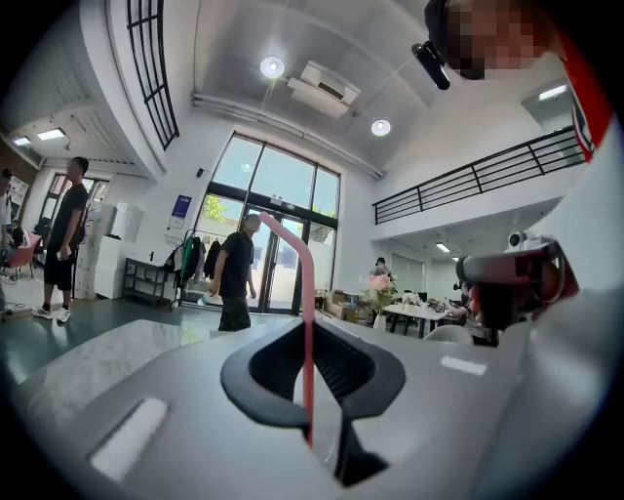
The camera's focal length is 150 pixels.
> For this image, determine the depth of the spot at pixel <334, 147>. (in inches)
Roughly 148.9 inches
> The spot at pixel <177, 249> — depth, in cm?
Roughly 204.1 centimeters
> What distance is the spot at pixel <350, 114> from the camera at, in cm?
Roughly 337.4 centimeters
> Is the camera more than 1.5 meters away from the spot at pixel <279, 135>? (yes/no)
Yes
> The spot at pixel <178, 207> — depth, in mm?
Roughly 2207 millimeters
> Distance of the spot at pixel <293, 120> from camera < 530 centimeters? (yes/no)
Yes
